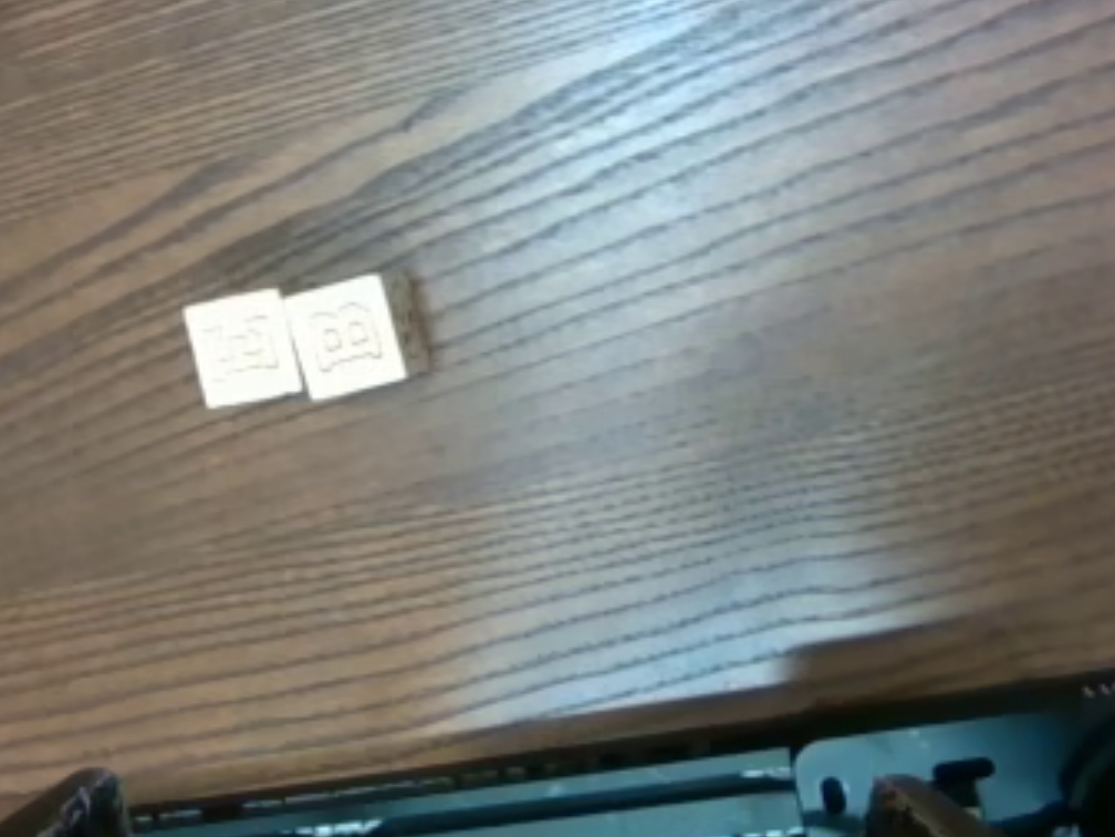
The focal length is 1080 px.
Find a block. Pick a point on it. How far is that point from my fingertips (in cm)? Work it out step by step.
Where the fingertips would meet: pixel (486, 832), depth ≈ 9.5 cm
Block: pixel (237, 327), depth ≈ 30.8 cm
Ahead = object depth − fingertip depth = 30.8 − 9.5 = 21.3 cm
Right of the fingertips ≈ -7.2 cm
Down from the fingertips ≈ -6.6 cm
Total distance = √(ahead² + right² + down²) = √(21.3² + (-7.2)² + (-6.6)²) = 23.4 cm
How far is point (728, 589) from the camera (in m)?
0.324
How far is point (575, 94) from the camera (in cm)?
30.4
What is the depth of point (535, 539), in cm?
33.4
